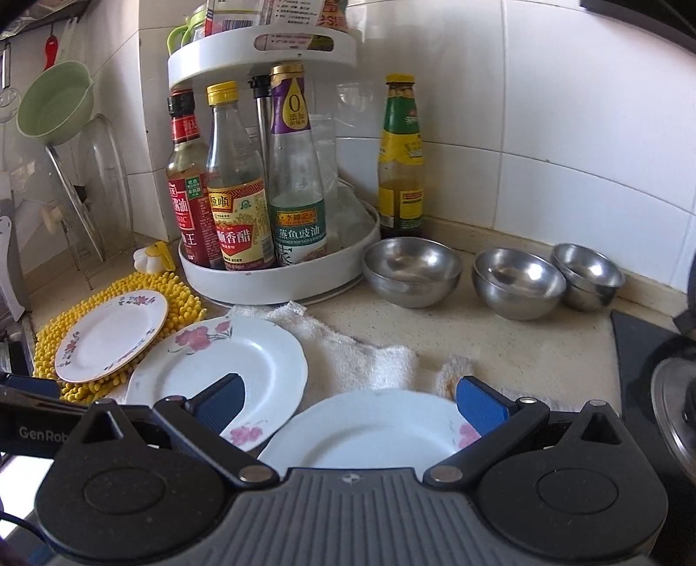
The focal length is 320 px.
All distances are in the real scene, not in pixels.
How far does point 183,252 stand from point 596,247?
60.7 cm

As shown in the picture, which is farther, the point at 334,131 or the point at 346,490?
the point at 334,131

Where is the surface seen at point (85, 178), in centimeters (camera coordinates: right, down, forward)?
(-48.6, -22.2, 41.5)

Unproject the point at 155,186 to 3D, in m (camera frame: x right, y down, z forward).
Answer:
(-0.312, -0.180, 0.431)

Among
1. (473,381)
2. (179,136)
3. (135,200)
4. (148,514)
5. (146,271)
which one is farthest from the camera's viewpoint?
(135,200)

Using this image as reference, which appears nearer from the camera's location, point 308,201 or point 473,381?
point 473,381

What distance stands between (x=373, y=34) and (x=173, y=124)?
34.7 centimetres

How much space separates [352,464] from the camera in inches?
8.08

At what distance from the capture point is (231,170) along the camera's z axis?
0.968 ft

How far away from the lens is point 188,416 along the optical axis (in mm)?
75

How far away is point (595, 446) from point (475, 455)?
0.030m

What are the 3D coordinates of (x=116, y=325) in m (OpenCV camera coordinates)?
(-0.296, 0.033, 0.334)

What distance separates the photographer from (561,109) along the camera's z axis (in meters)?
0.318

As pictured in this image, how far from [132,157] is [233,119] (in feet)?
0.948

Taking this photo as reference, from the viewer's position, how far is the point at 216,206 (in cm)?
31.1

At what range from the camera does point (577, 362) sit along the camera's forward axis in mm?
281

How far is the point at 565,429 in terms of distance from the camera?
0.071 m

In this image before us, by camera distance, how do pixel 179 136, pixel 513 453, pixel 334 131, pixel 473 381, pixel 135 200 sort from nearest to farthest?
1. pixel 513 453
2. pixel 473 381
3. pixel 179 136
4. pixel 334 131
5. pixel 135 200

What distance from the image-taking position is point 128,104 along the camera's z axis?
0.364 meters

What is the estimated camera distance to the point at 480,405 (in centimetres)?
10.8

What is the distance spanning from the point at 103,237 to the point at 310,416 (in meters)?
0.502

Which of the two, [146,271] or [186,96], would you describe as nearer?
[186,96]

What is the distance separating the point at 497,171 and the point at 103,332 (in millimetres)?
589
